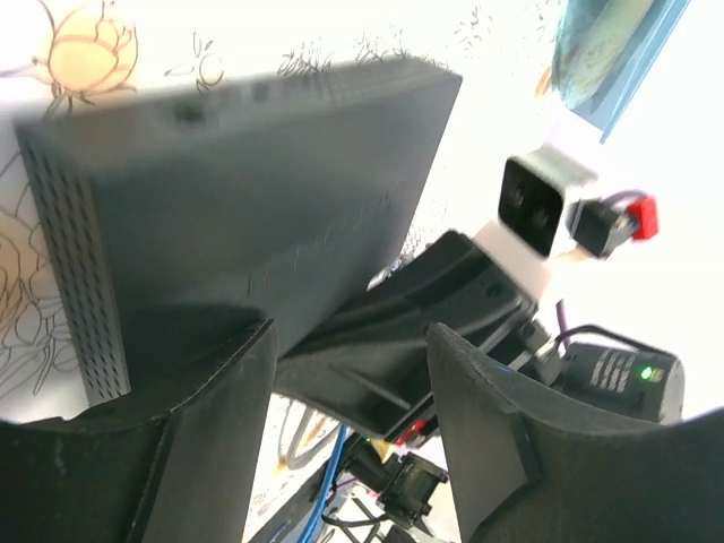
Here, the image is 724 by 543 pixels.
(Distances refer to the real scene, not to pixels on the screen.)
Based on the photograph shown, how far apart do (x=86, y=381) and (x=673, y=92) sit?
30.68 inches

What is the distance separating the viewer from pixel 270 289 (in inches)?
5.62

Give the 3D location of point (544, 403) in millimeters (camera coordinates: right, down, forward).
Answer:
(34, 23, 79)

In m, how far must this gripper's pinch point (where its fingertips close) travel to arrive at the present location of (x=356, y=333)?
0.05

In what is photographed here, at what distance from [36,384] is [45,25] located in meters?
0.09

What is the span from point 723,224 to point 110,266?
0.78 metres

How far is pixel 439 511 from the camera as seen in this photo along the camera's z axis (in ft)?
1.82

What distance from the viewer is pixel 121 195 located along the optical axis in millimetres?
80

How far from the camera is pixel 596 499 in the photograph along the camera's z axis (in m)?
0.05

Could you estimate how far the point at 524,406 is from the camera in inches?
2.99

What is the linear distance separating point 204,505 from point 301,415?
0.27m

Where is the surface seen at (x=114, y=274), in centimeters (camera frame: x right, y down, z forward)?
(-4.8, 0.0, 8.8)

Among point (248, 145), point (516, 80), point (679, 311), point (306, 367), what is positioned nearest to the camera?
point (248, 145)

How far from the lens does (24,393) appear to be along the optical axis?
11.3 centimetres

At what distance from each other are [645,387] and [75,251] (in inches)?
9.78

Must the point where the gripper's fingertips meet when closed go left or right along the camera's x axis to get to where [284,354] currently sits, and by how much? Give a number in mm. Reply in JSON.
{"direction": "left", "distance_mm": 27}

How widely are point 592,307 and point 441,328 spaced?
27.26 inches

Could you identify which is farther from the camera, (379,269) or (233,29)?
(379,269)

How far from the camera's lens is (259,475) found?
0.33m

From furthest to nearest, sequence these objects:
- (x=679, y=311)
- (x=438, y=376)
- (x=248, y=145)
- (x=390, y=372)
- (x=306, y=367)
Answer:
(x=679, y=311), (x=390, y=372), (x=306, y=367), (x=438, y=376), (x=248, y=145)

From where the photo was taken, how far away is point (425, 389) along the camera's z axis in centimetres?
21.1

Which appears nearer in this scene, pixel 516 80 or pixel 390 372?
pixel 390 372

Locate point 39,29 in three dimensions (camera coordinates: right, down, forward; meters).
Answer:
(-0.055, -0.043, 0.077)

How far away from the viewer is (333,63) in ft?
0.49

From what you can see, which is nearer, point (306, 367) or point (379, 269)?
point (306, 367)

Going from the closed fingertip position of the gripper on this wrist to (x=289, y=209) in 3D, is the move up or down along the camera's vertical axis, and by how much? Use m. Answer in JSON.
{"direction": "up", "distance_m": 0.037}

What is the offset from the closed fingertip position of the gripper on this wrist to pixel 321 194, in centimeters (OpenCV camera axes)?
(-0.8, -4.3, -1.3)
